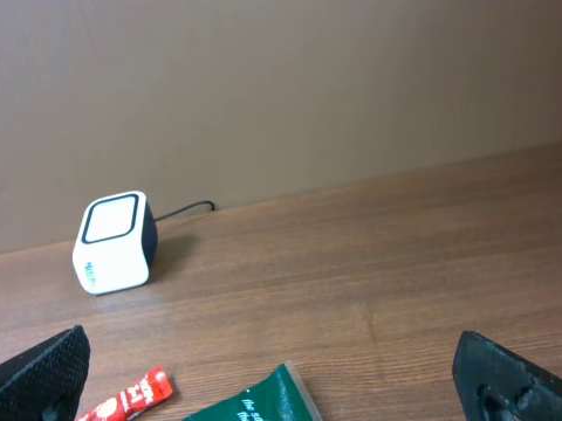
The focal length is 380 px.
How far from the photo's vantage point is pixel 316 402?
0.928 feet

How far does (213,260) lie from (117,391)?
0.651 ft

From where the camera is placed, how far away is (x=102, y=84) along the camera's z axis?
1.771 feet

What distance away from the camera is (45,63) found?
52.4 cm

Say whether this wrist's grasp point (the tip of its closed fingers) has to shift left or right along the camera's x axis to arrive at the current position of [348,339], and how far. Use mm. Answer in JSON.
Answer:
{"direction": "right", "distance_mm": 61}

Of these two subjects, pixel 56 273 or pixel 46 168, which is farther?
pixel 46 168

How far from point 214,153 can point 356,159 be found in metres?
0.223

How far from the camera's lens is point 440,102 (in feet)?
1.857

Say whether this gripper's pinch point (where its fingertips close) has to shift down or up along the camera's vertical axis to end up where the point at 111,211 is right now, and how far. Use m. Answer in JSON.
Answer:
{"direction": "up", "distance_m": 0.034}

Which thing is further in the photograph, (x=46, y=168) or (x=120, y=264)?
(x=46, y=168)

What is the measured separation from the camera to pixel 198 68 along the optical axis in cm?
53.4

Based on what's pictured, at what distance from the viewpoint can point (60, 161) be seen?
1.941 ft

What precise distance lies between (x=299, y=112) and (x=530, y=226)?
0.331 m

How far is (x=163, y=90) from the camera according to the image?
0.546 m

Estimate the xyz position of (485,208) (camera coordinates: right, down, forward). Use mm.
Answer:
(252, -2, 473)

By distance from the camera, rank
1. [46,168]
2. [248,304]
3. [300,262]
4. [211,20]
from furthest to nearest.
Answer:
[46,168]
[211,20]
[300,262]
[248,304]

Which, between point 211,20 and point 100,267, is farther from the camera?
point 211,20

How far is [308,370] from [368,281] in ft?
0.403

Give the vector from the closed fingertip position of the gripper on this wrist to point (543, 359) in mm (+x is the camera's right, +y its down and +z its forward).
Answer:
(192, 74, 182)

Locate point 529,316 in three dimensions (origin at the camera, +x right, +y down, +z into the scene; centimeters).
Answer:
(20.4, 8.7, 31.5)

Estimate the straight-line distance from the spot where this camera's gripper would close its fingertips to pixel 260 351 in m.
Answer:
0.261

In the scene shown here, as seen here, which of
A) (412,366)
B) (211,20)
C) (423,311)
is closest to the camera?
(412,366)

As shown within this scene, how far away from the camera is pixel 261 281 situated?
43.2cm

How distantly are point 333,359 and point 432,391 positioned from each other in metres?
0.078

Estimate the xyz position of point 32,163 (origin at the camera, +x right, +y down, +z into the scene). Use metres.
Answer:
(-0.396, -0.075, 0.590)

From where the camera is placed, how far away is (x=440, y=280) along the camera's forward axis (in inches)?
14.77

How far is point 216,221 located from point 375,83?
12.39 inches
